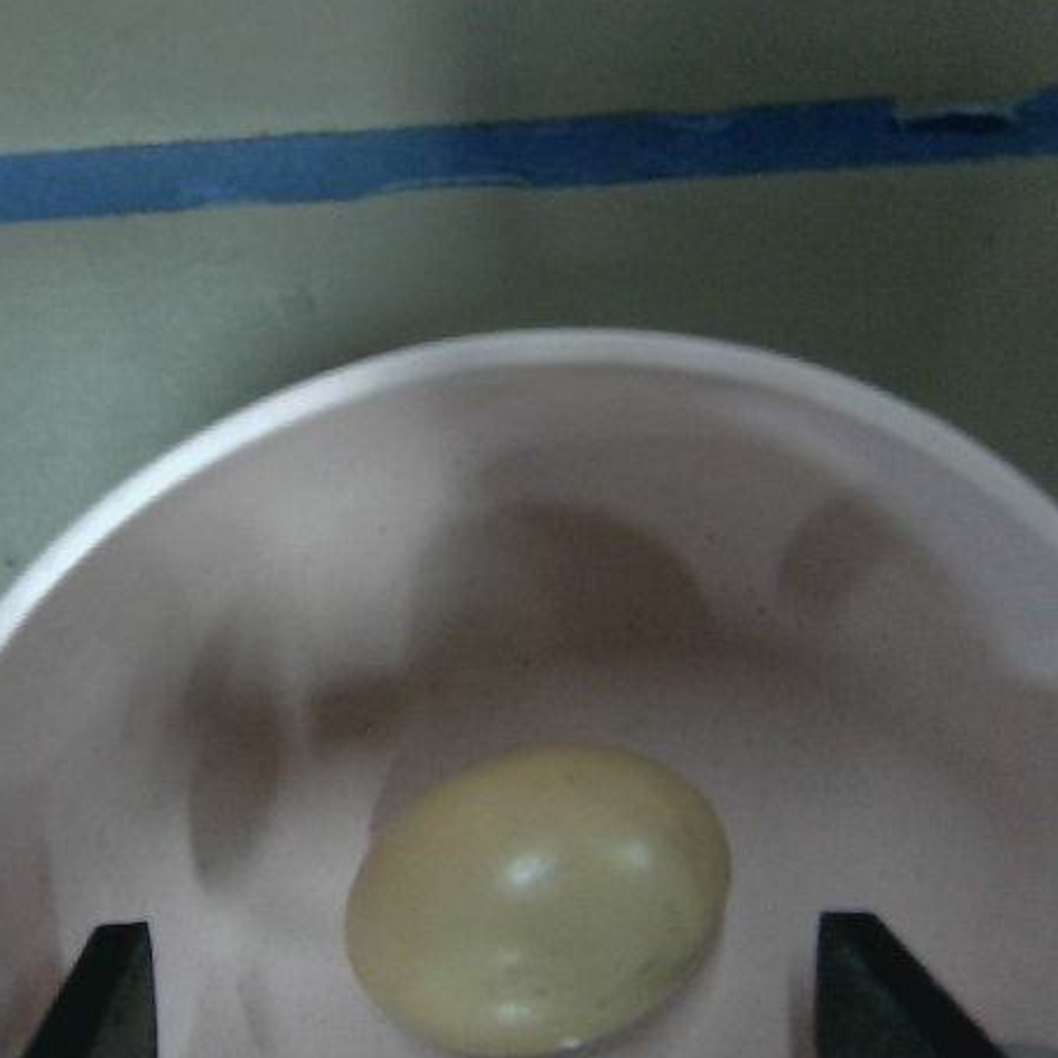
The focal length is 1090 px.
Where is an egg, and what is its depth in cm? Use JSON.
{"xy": [539, 904], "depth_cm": 15.0}
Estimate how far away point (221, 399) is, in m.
0.174
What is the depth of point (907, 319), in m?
0.174
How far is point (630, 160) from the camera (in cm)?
16.8
